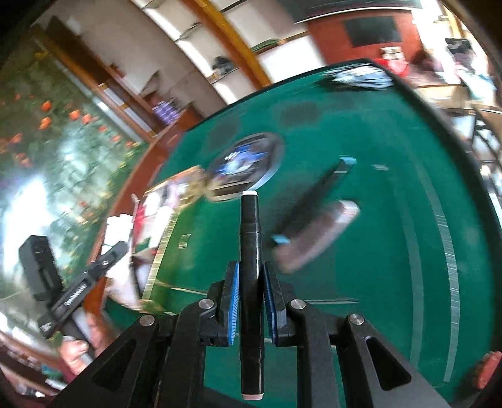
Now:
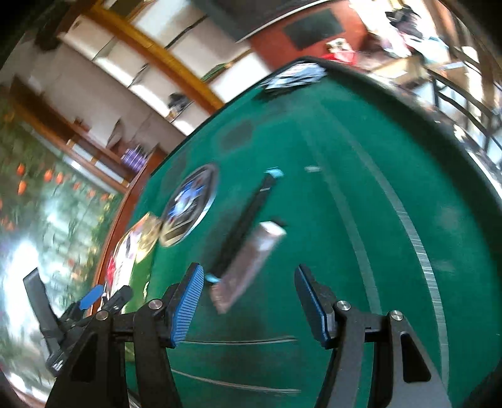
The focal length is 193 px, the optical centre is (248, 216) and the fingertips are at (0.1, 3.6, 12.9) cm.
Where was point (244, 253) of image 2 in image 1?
[319, 222]
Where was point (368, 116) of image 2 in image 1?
[425, 136]
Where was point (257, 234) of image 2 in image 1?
[336, 208]
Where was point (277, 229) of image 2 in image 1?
[355, 208]
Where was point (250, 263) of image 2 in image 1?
[327, 232]
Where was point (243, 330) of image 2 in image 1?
[309, 290]
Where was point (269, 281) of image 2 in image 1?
[341, 250]
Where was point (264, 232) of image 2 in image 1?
[342, 208]
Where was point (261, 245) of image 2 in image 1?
[339, 218]
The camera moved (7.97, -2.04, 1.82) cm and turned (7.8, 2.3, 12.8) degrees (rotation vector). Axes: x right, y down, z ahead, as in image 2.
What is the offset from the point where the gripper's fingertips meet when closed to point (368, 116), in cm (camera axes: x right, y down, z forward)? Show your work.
Match in image 1: (425, 136)
Lens distortion: too large to triangulate
Estimated depth ≈ 18.4 cm
Right of the camera ≈ 15.2 cm
Down from the camera ≈ -12.6 cm
Offset = (right, down, depth) - fingertips = (15.2, -12.6, 18.4) - (0.1, 3.6, 12.9) = (15.1, -16.2, 5.5) cm
Between the fingers? no
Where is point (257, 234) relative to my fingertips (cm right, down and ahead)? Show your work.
Match in image 1: (336, 208)
Lens distortion: too large to triangulate
Estimated depth ≈ 18.7 cm
Right of the camera = (x - centre x) · depth / focal length = (257 - 248) · 18.7 / 193 = 0.9 cm
Down from the camera = (y - centre y) · depth / focal length = (234 - 216) · 18.7 / 193 = 1.7 cm
Offset = (right, down, depth) - fingertips = (0.9, 1.7, 18.7) - (0.1, 3.6, 12.9) = (0.8, -1.9, 5.8) cm
Between the fingers? no
